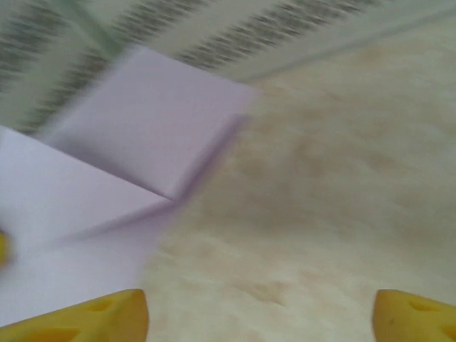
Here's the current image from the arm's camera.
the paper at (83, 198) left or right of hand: left
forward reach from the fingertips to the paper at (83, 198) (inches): 3.0
